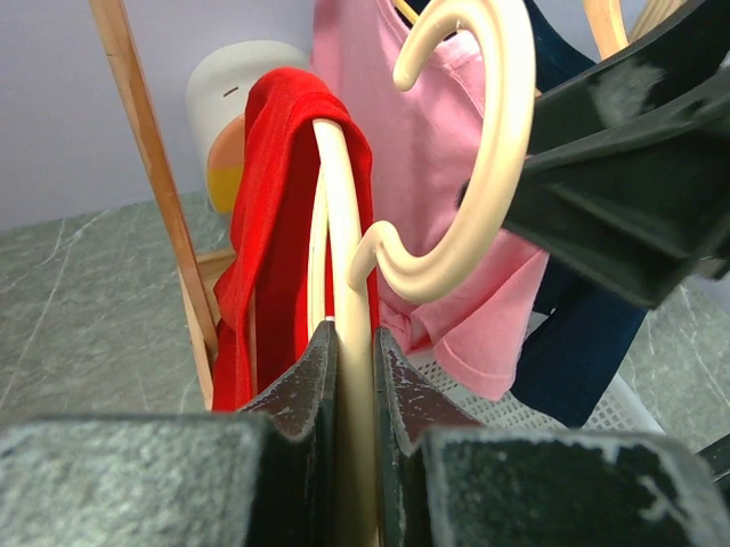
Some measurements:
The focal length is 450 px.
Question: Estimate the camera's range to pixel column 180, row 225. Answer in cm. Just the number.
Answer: 40.6

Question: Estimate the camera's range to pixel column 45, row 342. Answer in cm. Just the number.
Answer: 60.0

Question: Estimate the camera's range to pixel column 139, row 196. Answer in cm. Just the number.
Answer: 76.4

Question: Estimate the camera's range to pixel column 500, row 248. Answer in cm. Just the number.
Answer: 30.4

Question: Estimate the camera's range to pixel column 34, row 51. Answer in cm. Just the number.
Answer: 54.5

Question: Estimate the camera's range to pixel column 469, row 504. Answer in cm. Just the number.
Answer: 3.4

